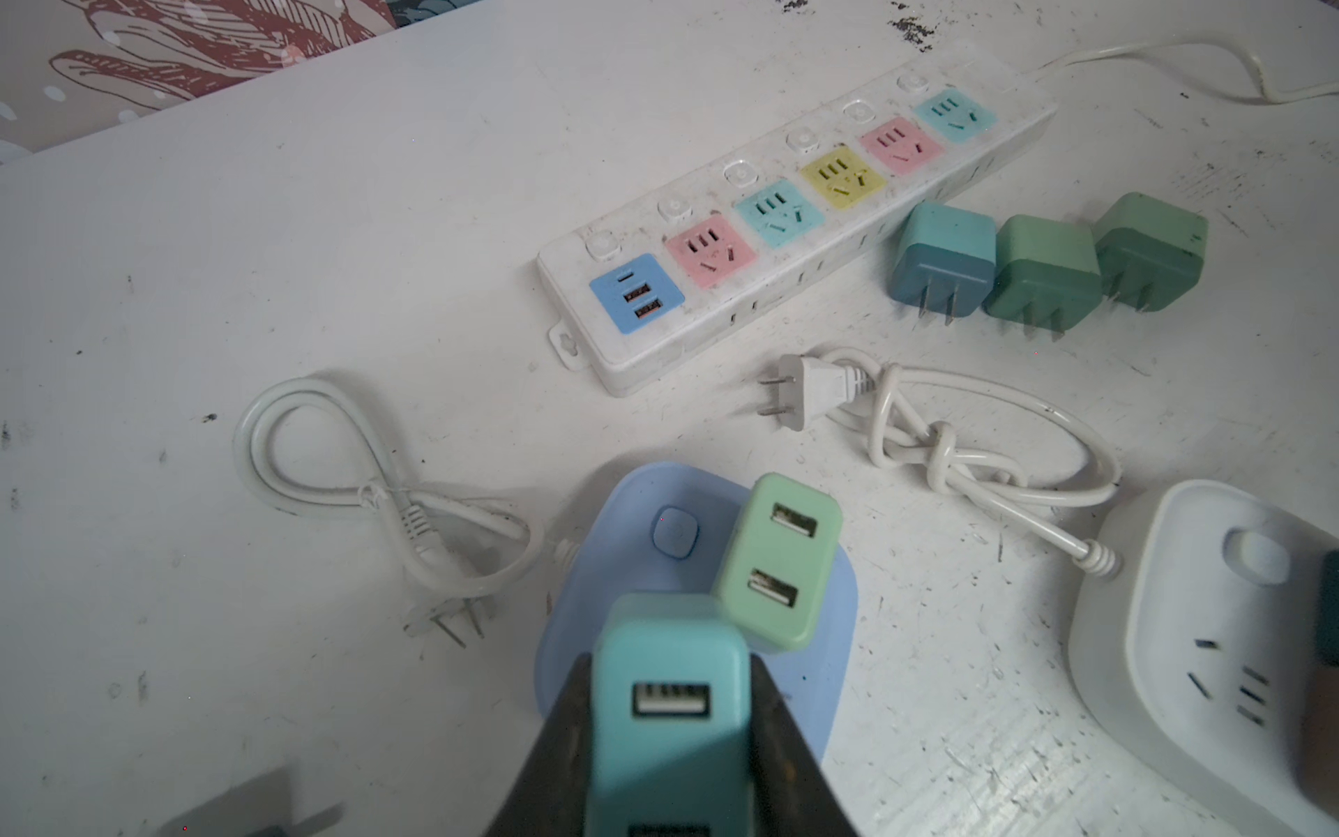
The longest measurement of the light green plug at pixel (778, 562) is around 4.0 centimetres.
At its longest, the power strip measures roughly 30.9 centimetres.
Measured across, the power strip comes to 8.0 centimetres.
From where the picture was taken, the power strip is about 23.6 centimetres away.
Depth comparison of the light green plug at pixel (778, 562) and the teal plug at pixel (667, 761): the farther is the light green plug.
